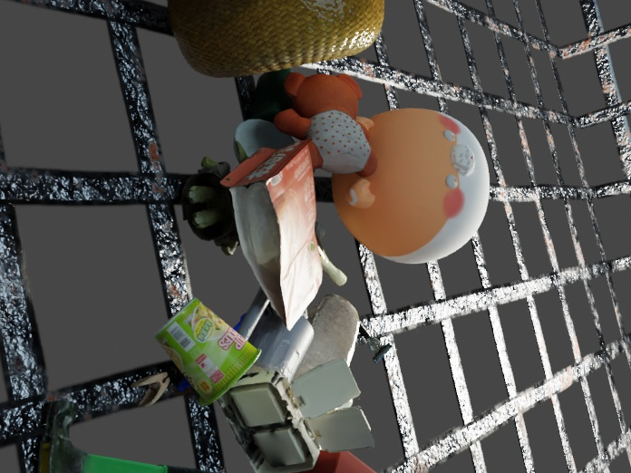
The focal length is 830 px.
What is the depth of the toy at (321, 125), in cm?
126.6
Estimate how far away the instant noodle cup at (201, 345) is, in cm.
102.6
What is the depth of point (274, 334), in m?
1.096
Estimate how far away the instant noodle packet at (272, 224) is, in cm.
113.5
